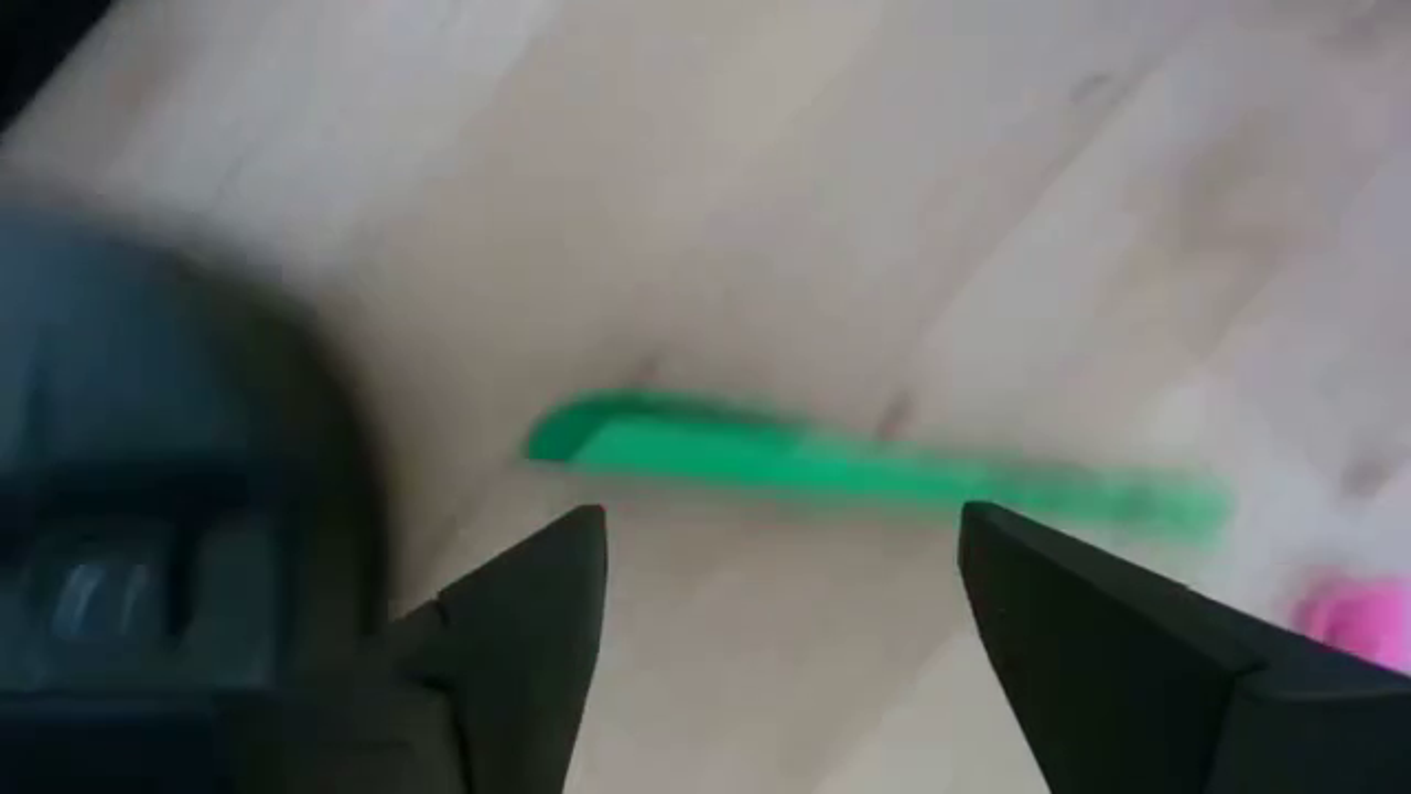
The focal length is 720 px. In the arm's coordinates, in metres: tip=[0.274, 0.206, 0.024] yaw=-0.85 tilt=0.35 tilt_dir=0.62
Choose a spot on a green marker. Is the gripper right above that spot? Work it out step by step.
Green marker: at (869, 468)
Spot straight below the gripper: (757, 501)
Offset right in the picture ≈ 0.022 m
Offset up in the picture ≈ 0.006 m
Picture right, in the arm's axes = (cos(yaw), sin(yaw)) = (cos(-0.85), sin(-0.85)) = (0.660, -0.751)
Picture up, in the arm's axes = (-sin(yaw), cos(yaw)) = (0.751, 0.660)
Move = offset right · picture right + offset up · picture up = 0.022 · (0.660, -0.751) + 0.006 · (0.751, 0.660) = (0.019, -0.013) m
Goal = tip + move = (0.274, 0.206) + (0.019, -0.013) = (0.293, 0.193) m
Length of the move = √(0.019² + (-0.013)²) = 0.023 m
Lined up (within 0.02 m)? 0.023 ≥ 0.02, so no
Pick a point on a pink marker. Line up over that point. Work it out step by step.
Pink marker: at (1356, 612)
Spot straight below the gripper: (757, 501)
Offset right in the picture ≈ 0.118 m
Offset up in the picture ≈ -0.022 m
Picture right, in the arm's axes = (cos(yaw), sin(yaw)) = (cos(-0.85), sin(-0.85)) = (0.660, -0.751)
Picture up, in the arm's axes = (-sin(yaw), cos(yaw)) = (0.751, 0.660)
Move = offset right · picture right + offset up · picture up = 0.118 · (0.660, -0.751) + (-0.022) · (0.751, 0.660) = (0.061, -0.103) m
Goal = tip + move = (0.274, 0.206) + (0.061, -0.103) = (0.335, 0.103) m
Length of the move = √(0.061² + (-0.103)²) = 0.120 m
Lined up to begin with (within 0.02 m)? 0.120 ≥ 0.02, so no
